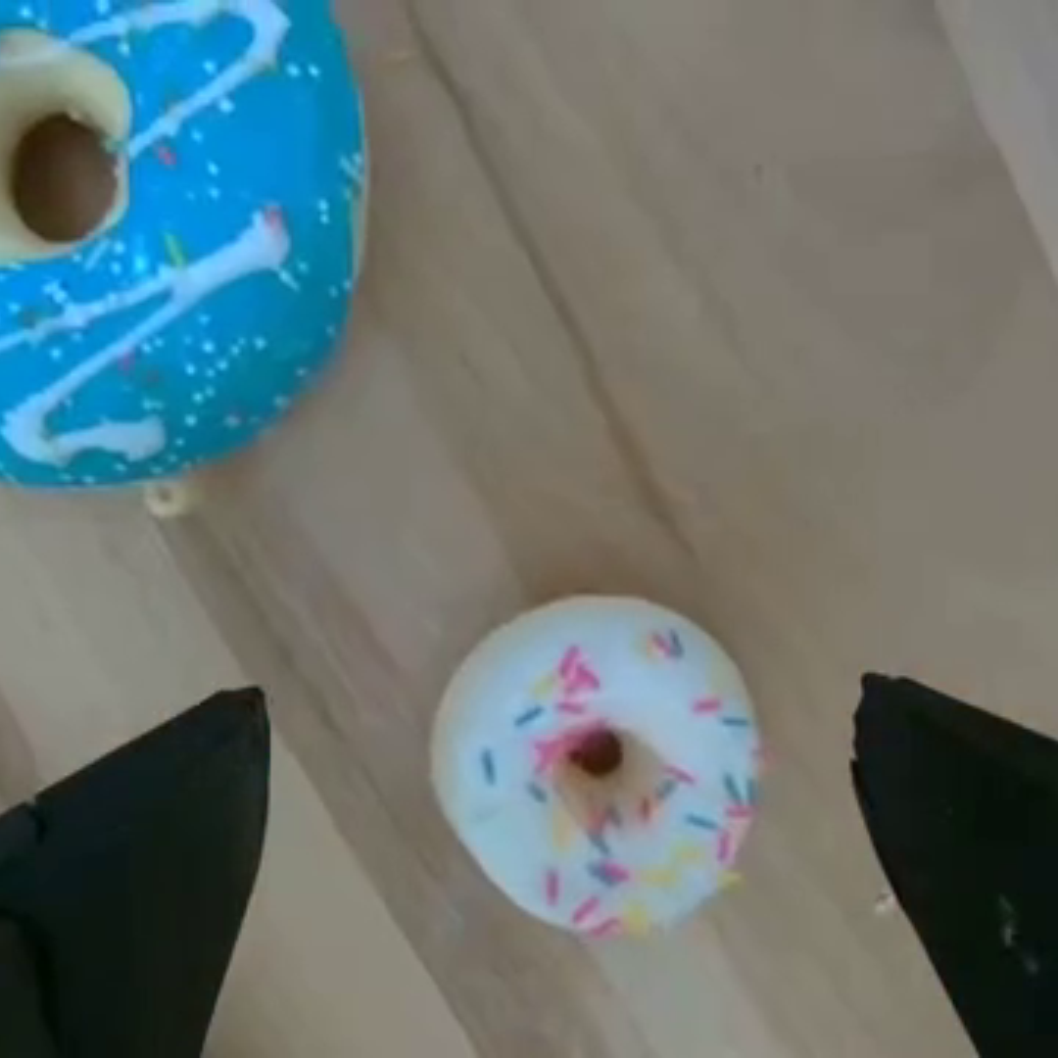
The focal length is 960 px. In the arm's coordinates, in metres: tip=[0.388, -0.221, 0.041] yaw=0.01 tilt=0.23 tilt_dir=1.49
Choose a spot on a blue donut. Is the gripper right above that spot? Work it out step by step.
Blue donut: pixel (95, 365)
Going straight down, the gripper lands at: (533, 647)
Gap right in the picture ≈ -0.056 m
Gap up in the picture ≈ 0.040 m
Picture right, in the arm's axes = (cos(yaw), sin(yaw)) = (cos(0.01), sin(0.01)) = (1.000, 0.010)
Picture up, in the arm's axes = (-sin(yaw), cos(yaw)) = (-0.010, 1.000)
Move = gap right · picture right + gap up · picture up = -0.056 · (1.000, 0.010) + 0.040 · (-0.010, 1.000) = (-0.056, 0.039) m
Goal = tip + move = (0.388, -0.221) + (-0.056, 0.039) = (0.332, -0.182) m
Distance to move = √((-0.056)² + 0.039²) = 0.068 m
Lined up (within 0.02 m)? 0.068 ≥ 0.02, so no
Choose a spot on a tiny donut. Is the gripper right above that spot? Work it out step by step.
Tiny donut: pixel (592, 730)
Going straight down, the gripper lands at: (533, 647)
Gap right in the picture ≈ 0.010 m
Gap up in the picture ≈ -0.015 m
Picture right, in the arm's axes = (cos(yaw), sin(yaw)) = (cos(0.01), sin(0.01)) = (1.000, 0.010)
Picture up, in the arm's axes = (-sin(yaw), cos(yaw)) = (-0.010, 1.000)
Move = gap right · picture right + gap up · picture up = 0.010 · (1.000, 0.010) + (-0.015) · (-0.010, 1.000) = (0.010, -0.015) m
Goal = tip + move = (0.388, -0.221) + (0.010, -0.015) = (0.398, -0.236) m
Distance to move = √(0.010² + (-0.015)²) = 0.018 m
Lined up (within 0.02 m)? 0.018 < 0.02, so yes
